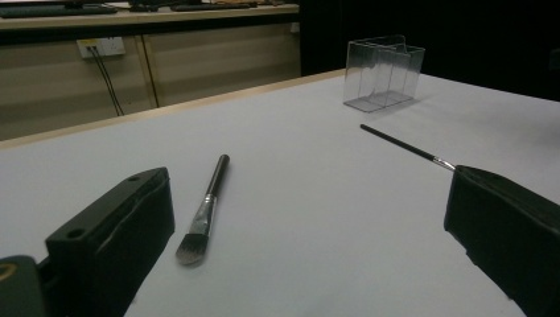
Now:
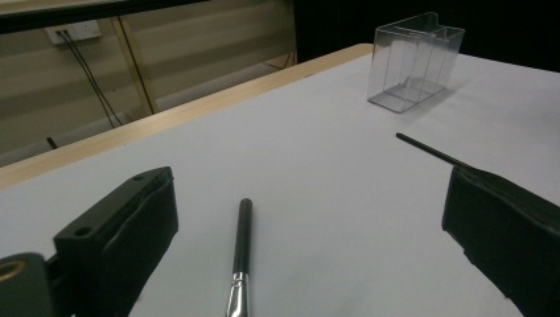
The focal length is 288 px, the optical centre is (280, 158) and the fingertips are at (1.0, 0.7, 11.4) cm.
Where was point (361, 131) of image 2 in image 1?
[333, 123]
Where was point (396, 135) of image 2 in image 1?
[361, 126]
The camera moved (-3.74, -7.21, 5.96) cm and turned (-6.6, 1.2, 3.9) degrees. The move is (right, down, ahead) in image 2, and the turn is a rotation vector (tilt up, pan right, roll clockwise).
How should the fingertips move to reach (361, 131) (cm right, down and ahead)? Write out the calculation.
Match in image 1: (333, 123)
Lens distortion: small
With the camera's turn undone = (333, 123) rotated by (6.6, -1.2, -3.9) degrees = (324, 85)
Shift in y = 85 - 131 = -46 px
Pixels from centre = 85 - 158 = -73 px
Depth = (focal length * move down - pixels from centre * move ahead) / shift = (288 * (-7.21) - (-73) * 5.96) / (-46) = (-2076.48 - (-435.08)) / (-46) = -1641.4 / (-46) = 35.7 cm
Right of the camera = (x - centre x) * depth / focal length = (361 - 280) * 35.7 / 288 = 10.0 cm
Down from the camera = (y - centre y) * depth / focal length = (131 - 158) * 35.7 / 288 = -3.3 cm
Offset = (right, down, depth) - fingertips = (10.0, -3.3, 35.7) - (1.0, 0.7, 11.4) = (9.0, -4.0, 24.3) cm
Between the fingers? no
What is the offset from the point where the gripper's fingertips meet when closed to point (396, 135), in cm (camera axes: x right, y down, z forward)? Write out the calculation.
Match in image 1: (361, 126)
Lens distortion: small
With the camera's turn undone = (361, 126) rotated by (6.6, -1.2, -3.9) degrees = (353, 87)
Shift in y = 87 - 135 = -48 px
Pixels from centre = 87 - 158 = -71 px
Depth = (focal length * move down - pixels from centre * move ahead) / shift = (288 * (-7.21) - (-71) * 5.96) / (-48) = (-2076.48 - (-423.16)) / (-48) = -1653.32 / (-48) = 34.4 cm
Right of the camera: about 14.0 cm
Down from the camera: about -2.8 cm
Offset = (right, down, depth) - fingertips = (14.0, -2.8, 34.4) - (1.0, 0.7, 11.4) = (13.0, -3.5, 23.0) cm
Between the fingers? no
